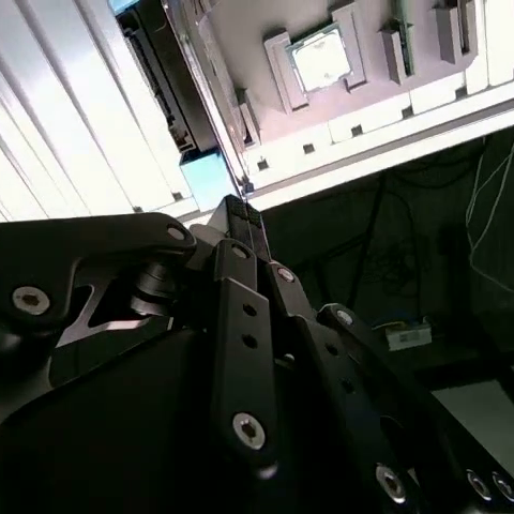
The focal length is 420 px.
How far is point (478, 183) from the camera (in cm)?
123.3
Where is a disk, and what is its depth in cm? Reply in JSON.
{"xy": [207, 177], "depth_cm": 19.8}
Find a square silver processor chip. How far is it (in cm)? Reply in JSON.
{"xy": [321, 59], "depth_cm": 29.4}
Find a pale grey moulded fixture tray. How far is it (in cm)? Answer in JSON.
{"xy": [241, 26], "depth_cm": 29.5}
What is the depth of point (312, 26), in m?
0.292
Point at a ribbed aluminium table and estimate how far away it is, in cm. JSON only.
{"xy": [28, 107], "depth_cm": 34.2}
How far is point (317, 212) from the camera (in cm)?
129.4
